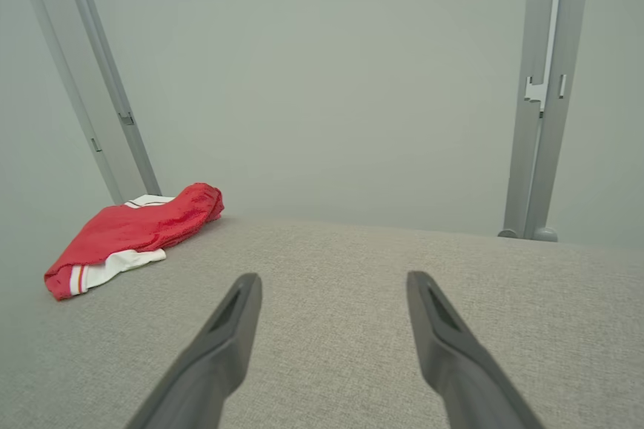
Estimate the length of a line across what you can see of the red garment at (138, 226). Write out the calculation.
True size ≈ 23.4 cm
Edge pixels: (45, 273), (216, 188)
Apparent size = √((216 − 45)² + (273 − 188)²) = 191 px
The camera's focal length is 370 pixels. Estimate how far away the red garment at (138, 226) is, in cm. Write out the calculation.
Depth = focal length × true size / apparent size = 370 × 23.4 / 191 = 45.3 cm
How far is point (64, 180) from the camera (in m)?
0.831
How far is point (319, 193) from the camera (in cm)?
77.7
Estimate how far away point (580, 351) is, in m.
0.242
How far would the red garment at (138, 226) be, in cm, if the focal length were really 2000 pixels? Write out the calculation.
Depth = focal length × true size / apparent size = 2000 × 23.4 / 191 = 245.0 cm
